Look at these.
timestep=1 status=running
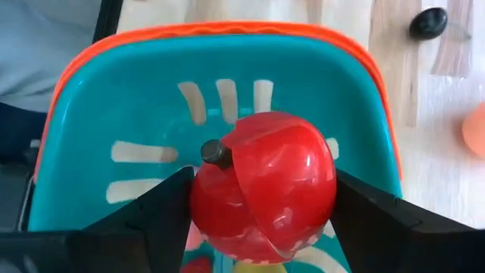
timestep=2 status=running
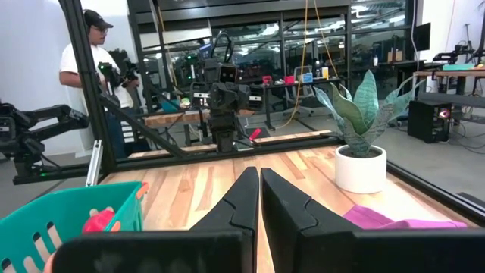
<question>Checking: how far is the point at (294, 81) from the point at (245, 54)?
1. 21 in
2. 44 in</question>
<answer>2. 44 in</answer>
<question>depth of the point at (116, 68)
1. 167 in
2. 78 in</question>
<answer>2. 78 in</answer>
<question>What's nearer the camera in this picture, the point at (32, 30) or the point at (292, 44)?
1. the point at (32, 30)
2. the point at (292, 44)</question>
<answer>1. the point at (32, 30)</answer>
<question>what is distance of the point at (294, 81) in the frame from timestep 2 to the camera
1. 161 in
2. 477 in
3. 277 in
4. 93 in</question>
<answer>1. 161 in</answer>
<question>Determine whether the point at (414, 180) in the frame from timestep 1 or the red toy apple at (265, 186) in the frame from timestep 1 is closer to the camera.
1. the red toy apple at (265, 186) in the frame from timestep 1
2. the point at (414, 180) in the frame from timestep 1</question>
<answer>1. the red toy apple at (265, 186) in the frame from timestep 1</answer>
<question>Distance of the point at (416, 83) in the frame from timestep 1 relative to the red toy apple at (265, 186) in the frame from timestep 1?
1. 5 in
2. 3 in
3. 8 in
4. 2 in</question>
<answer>3. 8 in</answer>
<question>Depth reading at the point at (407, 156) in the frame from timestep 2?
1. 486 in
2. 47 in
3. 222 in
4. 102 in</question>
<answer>4. 102 in</answer>
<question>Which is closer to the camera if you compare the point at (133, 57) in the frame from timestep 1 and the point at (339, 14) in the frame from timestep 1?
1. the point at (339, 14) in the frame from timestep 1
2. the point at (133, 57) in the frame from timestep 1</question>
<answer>2. the point at (133, 57) in the frame from timestep 1</answer>
